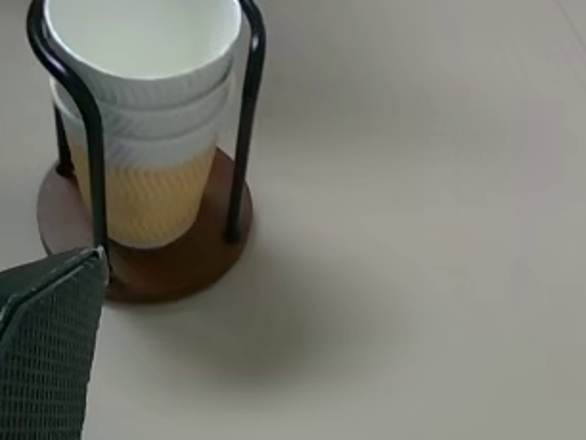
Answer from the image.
greater camera distance (the spot at pixel (263, 375), the spot at pixel (52, 278)): The spot at pixel (263, 375)
greater camera distance (the spot at pixel (246, 286), the spot at pixel (56, 383)): The spot at pixel (246, 286)
the spot at pixel (163, 257) depth value: 0.36 metres
the spot at pixel (125, 293) observed depth: 0.34 metres
camera depth of the spot at pixel (359, 372): 0.35 metres
straight-line distance the spot at pixel (125, 293) to the spot at pixel (163, 257): 0.03 metres
